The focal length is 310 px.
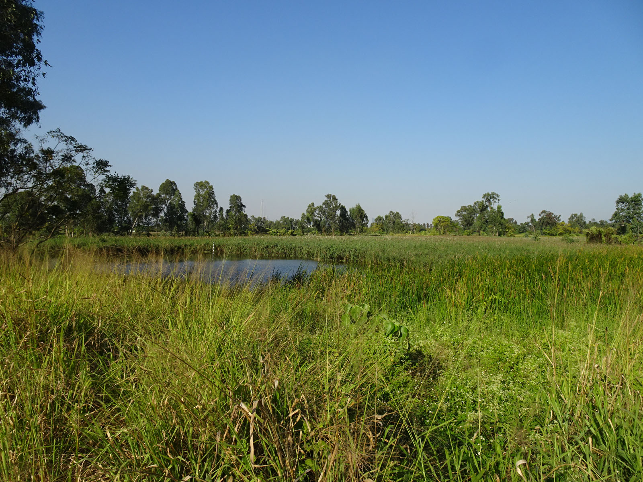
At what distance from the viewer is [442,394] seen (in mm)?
2047

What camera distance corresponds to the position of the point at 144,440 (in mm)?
1197

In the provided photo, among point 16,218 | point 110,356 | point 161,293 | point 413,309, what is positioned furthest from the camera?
point 16,218

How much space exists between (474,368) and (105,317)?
2880mm

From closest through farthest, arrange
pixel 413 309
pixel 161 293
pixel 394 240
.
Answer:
pixel 161 293 → pixel 413 309 → pixel 394 240

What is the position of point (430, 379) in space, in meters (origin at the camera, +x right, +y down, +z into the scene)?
(0.77, 0.98, 2.16)

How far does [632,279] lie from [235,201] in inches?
1813

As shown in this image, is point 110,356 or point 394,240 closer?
point 110,356

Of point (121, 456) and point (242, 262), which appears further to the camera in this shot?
point (242, 262)

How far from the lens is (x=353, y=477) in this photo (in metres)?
1.10

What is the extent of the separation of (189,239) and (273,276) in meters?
19.2

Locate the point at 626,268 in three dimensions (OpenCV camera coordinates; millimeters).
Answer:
(5736, 526, 5750)

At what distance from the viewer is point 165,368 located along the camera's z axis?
63.7 inches

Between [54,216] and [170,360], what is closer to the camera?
[170,360]

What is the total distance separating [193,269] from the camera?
13.7 ft

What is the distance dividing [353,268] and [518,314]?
13.1ft

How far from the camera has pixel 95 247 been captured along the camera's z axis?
5.59 metres

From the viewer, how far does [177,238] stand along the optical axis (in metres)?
23.2

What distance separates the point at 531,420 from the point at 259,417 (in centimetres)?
141

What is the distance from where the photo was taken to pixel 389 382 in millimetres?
2012

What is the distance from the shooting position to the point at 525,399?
1900 millimetres

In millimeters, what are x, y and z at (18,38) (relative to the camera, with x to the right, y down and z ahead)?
(-8287, -5541, 8352)

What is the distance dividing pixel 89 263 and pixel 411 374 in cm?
395
